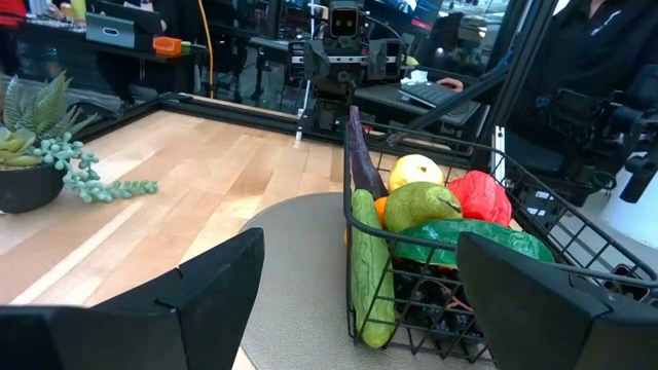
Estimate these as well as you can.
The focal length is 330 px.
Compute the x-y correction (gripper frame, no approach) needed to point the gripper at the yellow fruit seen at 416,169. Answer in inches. It's 3.9 inches to the right and 2.7 inches down in the gripper's frame.
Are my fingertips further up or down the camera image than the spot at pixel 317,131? The fingertips are further down in the camera image.
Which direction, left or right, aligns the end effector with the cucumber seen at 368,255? Right, judging by the image.
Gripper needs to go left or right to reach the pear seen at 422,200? It's right for the pear seen at 422,200.
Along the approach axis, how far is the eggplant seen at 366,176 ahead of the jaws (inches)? 12.7 inches.
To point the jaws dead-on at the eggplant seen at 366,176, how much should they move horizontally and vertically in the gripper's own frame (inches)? Aligning the claw with the eggplant seen at 366,176 in the tool frame takes 1.3 inches to the right and 3.1 inches down.
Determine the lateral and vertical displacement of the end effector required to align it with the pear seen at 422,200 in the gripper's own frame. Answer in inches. To line the gripper up with the pear seen at 422,200 in its own frame, it should move 3.0 inches to the right and 2.6 inches down.
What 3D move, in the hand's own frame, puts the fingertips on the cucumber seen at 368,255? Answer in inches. In the gripper's own frame, the offset from the fingertips to the cucumber seen at 368,255 is 0.9 inches to the right, 4.4 inches down and 7.0 inches forward.
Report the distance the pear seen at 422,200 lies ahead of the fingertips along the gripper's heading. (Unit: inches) Roughly 7.9 inches.
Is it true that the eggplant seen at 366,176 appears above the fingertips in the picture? Yes.
